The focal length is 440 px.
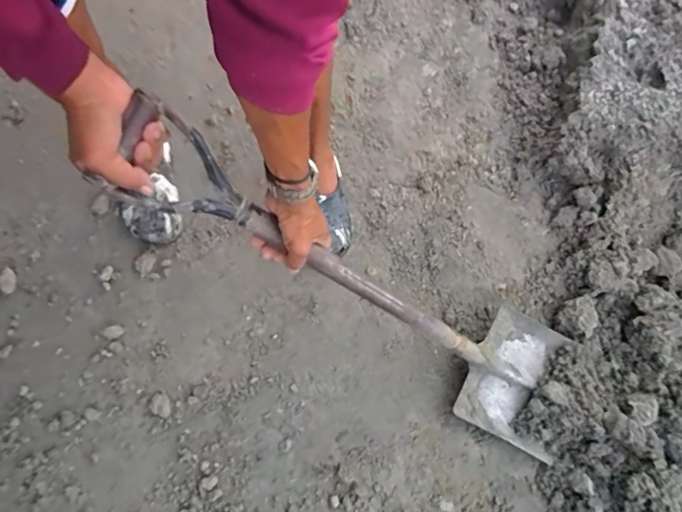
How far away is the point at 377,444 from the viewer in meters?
0.857

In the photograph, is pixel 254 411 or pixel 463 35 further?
pixel 463 35

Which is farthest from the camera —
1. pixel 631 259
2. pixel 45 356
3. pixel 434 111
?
pixel 434 111

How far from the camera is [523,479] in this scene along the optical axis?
2.859ft

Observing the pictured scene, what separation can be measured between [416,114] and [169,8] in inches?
26.45

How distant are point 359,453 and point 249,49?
0.774m

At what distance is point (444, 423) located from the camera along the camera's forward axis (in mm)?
882

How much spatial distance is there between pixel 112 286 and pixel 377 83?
768mm

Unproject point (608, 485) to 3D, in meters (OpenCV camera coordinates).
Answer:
(0.489, 0.422, 0.838)

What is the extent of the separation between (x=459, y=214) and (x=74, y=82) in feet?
2.565

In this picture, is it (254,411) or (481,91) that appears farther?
(481,91)

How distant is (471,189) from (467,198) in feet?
0.081

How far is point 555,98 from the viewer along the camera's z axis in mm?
1047

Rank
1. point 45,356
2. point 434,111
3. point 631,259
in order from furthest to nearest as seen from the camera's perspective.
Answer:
point 434,111, point 631,259, point 45,356

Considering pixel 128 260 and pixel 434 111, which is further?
pixel 434 111

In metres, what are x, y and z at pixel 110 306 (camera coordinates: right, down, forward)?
(-0.465, 0.102, 0.847)

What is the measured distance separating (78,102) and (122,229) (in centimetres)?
53.9

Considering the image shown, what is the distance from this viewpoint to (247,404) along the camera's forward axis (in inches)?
33.41

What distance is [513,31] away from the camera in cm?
113.2

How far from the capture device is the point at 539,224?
992mm

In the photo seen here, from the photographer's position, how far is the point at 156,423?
0.812 m

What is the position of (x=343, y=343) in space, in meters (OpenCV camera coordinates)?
(0.004, 0.180, 0.901)

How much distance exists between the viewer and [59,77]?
1.253 feet
